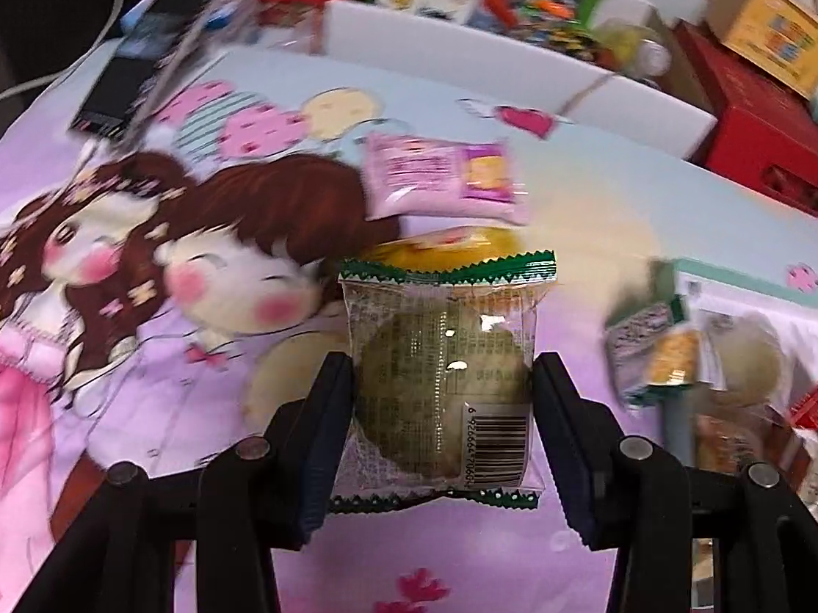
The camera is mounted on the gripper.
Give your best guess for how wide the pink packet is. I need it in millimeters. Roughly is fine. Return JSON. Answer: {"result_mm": 49}
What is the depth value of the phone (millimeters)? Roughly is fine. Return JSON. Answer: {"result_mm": 276}
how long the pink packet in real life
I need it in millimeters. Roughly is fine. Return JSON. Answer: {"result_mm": 99}
